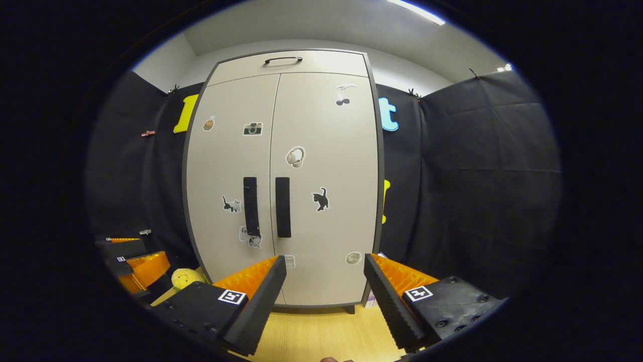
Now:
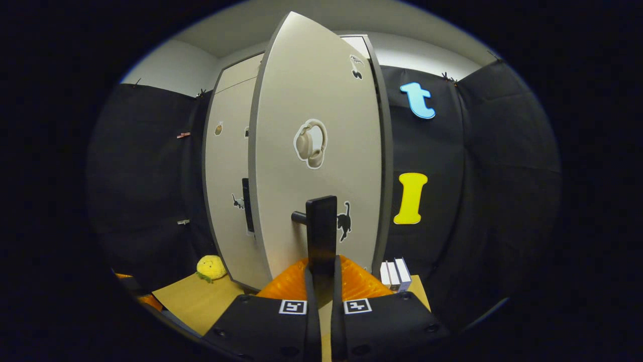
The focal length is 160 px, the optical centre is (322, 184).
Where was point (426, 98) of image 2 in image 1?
[391, 113]
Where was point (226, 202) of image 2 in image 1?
[214, 206]
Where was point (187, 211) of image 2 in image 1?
[149, 221]
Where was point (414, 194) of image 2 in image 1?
hidden
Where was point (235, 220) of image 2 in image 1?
[223, 225]
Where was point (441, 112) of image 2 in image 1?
[403, 125]
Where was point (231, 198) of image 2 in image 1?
[221, 200]
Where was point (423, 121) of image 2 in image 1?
[386, 134]
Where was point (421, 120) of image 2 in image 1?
[385, 133]
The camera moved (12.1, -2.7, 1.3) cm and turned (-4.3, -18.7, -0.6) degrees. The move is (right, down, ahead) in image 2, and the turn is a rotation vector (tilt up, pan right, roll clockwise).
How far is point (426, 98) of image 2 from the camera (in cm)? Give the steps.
In image 1: (391, 113)
Lens distortion: too large to triangulate
Depth ~ 62.2 cm
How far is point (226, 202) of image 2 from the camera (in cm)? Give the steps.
In image 1: (214, 206)
Lens distortion: too large to triangulate
Depth ~ 39.4 cm
